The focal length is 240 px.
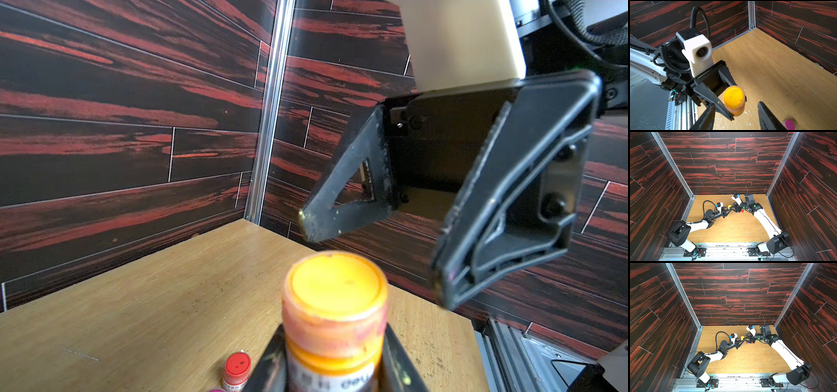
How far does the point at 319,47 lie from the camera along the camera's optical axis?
64.1 cm

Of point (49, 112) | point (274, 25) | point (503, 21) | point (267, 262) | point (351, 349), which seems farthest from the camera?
point (274, 25)

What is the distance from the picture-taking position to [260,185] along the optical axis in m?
0.776

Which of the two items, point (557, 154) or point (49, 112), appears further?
point (49, 112)

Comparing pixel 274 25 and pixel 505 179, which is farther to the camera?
pixel 274 25

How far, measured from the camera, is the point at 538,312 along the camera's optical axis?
0.533 meters

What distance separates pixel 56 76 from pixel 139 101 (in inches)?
3.98

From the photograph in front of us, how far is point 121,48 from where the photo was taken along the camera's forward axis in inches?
14.96

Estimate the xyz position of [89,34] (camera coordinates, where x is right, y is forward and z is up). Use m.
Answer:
(-0.300, 0.345, 0.203)

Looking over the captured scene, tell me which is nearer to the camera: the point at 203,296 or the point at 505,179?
the point at 505,179

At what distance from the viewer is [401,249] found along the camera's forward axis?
63.4cm

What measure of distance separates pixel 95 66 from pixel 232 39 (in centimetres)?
27.3

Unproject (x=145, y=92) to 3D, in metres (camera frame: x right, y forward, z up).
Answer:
(-0.283, 0.428, 0.164)

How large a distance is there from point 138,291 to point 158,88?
335 millimetres

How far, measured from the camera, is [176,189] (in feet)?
1.789

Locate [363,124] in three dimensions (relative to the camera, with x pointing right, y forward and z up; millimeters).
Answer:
(27, 130, 36)

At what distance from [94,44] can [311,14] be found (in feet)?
1.576

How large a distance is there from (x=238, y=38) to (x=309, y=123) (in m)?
0.248

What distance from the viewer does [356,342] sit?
0.063 meters

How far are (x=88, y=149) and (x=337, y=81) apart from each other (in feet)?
1.709

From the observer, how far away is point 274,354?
3.03 inches

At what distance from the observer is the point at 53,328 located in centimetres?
35.7

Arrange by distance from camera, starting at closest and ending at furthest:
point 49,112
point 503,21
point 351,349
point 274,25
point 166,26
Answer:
point 351,349
point 503,21
point 49,112
point 166,26
point 274,25
